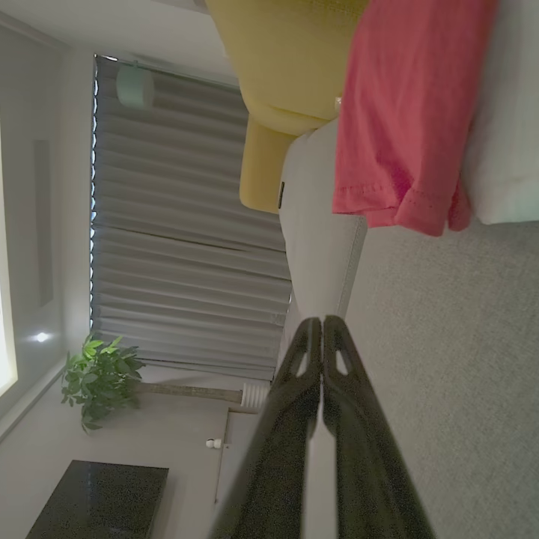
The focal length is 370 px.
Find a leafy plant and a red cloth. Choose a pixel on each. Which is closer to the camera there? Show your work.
Leafy plant: at (99, 379), depth ≈ 319.6 cm
Red cloth: at (419, 43), depth ≈ 15.6 cm
Comparison: 15.6 < 319.6
Closer to the camera: red cloth
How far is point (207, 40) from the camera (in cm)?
192.3
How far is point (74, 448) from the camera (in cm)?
292.6
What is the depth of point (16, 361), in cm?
318.7
